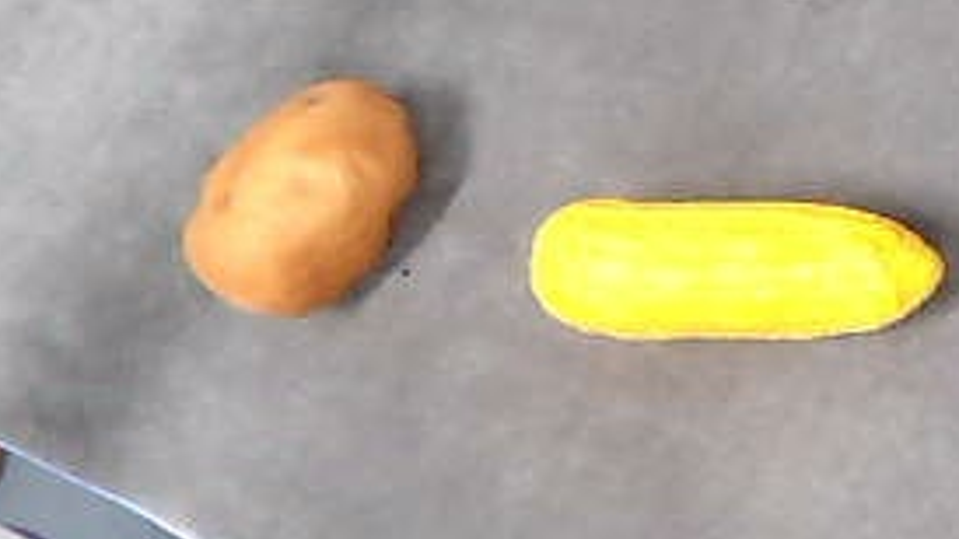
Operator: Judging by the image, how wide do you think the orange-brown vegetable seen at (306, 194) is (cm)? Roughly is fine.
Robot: 7 cm
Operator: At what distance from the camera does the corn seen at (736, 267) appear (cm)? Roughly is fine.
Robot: 46 cm
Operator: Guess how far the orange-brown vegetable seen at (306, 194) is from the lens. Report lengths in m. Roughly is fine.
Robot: 0.54 m
